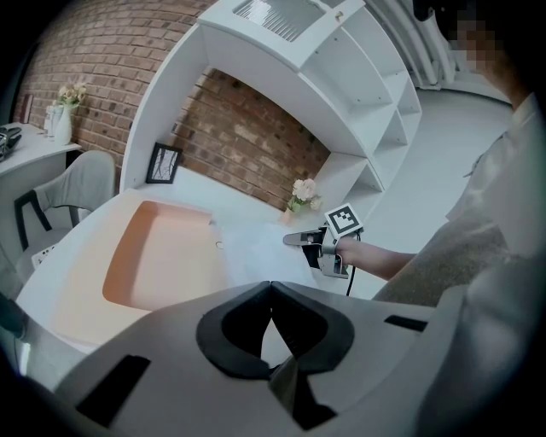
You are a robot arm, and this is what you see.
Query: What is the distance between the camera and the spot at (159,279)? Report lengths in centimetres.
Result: 17.6 cm
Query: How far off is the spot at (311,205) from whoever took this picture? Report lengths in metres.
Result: 0.521 m
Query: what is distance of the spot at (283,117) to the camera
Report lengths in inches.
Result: 21.3 in
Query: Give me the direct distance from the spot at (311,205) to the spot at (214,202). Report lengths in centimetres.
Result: 42.6 cm
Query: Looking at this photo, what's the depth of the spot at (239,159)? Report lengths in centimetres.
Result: 59.4 cm
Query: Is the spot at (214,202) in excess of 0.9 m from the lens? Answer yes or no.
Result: no
